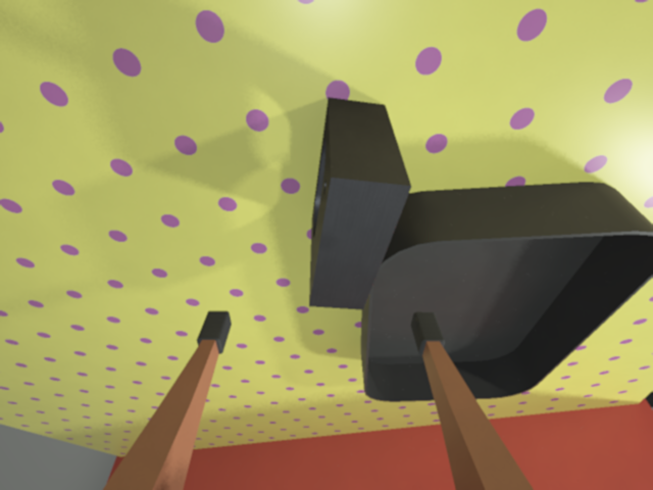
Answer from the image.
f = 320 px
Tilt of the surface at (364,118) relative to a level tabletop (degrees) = 90
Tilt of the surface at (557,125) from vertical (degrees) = 90
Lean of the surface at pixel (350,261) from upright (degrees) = 90
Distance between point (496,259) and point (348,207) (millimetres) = 174
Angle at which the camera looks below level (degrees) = 44
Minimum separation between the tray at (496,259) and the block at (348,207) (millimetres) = 8
